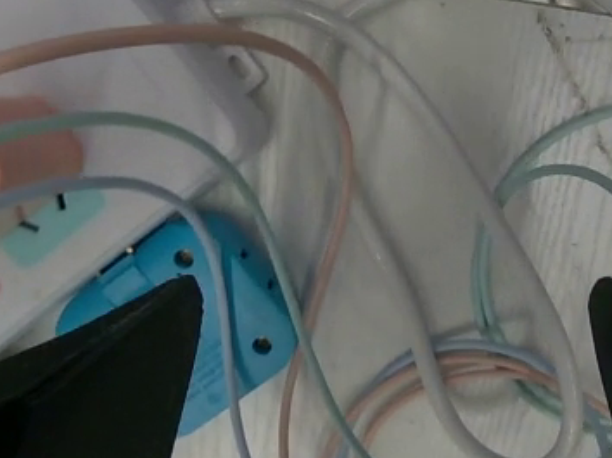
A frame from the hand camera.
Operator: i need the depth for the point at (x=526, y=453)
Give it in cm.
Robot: Estimated at 23.0 cm.
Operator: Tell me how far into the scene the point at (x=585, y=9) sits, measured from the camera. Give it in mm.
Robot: 198 mm, roughly.
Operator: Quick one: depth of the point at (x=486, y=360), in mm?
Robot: It's roughly 220 mm from the lens.
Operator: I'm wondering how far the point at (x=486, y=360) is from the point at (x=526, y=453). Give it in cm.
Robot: 4.0 cm
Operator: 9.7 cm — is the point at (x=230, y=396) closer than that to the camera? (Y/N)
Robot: N
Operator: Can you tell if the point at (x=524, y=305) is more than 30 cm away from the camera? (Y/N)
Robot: N
